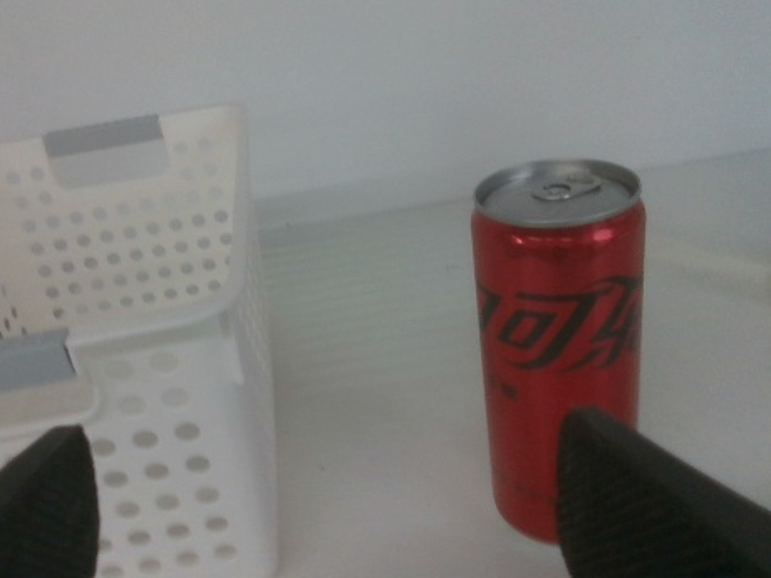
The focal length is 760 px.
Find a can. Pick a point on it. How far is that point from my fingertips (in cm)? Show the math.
Where the fingertips would meet: at (334, 473), depth: about 11.9 cm
Can: at (557, 223), depth: about 24.2 cm
Forward = object depth - fingertip depth = 24.2 - 11.9 = 12.3 cm
Right of the fingertips: about 7.5 cm
Down from the fingertips: about -4.8 cm
Total distance = sqrt(forward^2 + right^2 + down^2) = sqrt(12.3^2 + 7.5^2 + (-4.8)^2) = 15.2 cm
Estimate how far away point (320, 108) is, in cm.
60.9
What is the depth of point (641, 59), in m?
0.598
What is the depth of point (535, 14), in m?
0.579
